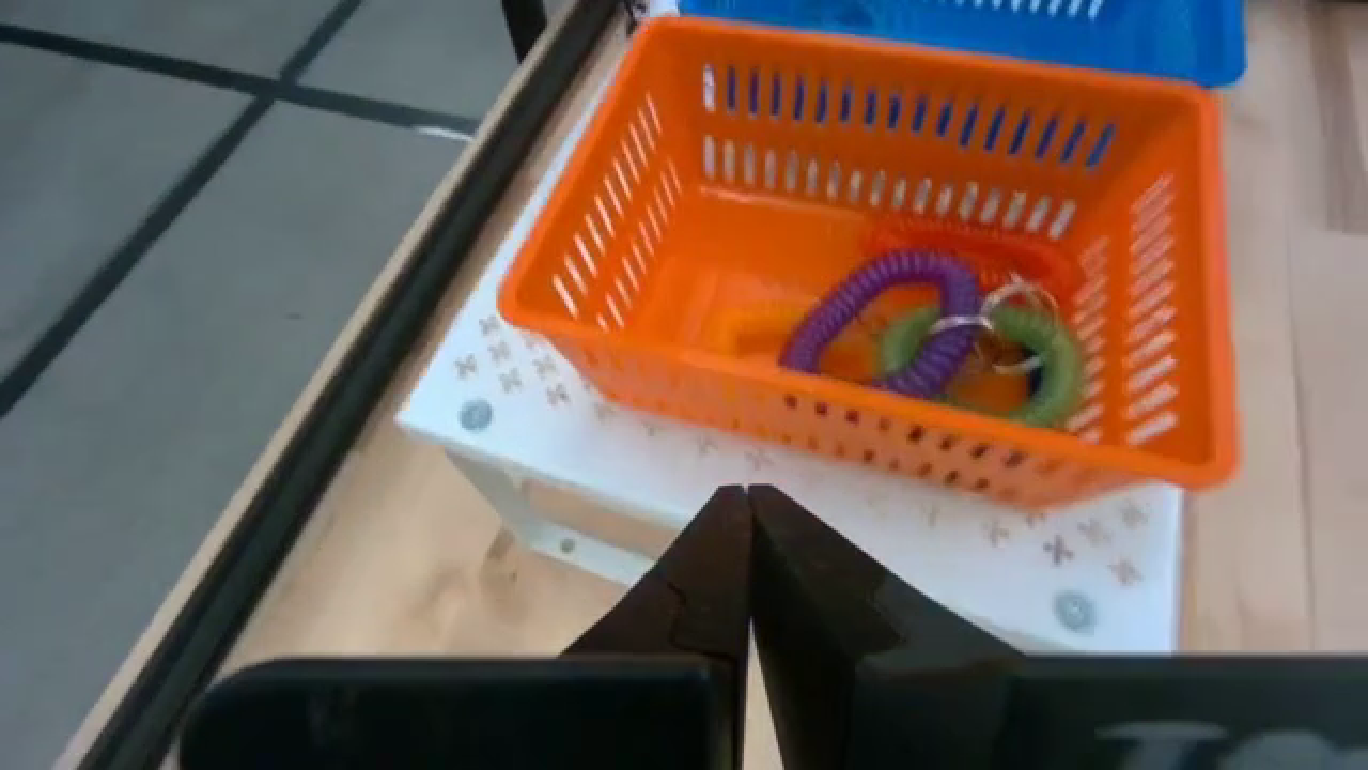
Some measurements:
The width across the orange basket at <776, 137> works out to 15.8cm.
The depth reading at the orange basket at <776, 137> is 22.2cm.
